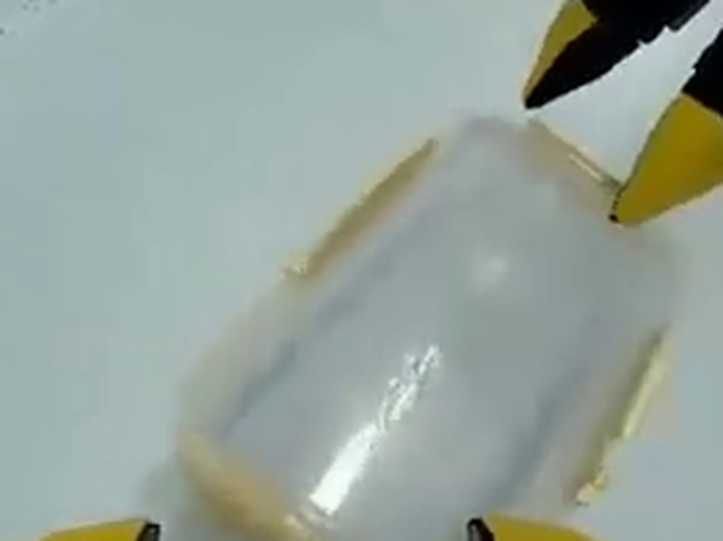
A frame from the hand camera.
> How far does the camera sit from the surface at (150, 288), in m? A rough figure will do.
about 0.23 meters
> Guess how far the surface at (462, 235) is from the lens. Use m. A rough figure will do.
about 0.28 meters
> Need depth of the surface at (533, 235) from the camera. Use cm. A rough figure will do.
about 29 centimeters
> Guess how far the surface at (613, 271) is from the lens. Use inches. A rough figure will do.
about 11 inches
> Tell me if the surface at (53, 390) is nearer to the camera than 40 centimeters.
yes
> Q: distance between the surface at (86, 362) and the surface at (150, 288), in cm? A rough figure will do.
about 4 centimeters
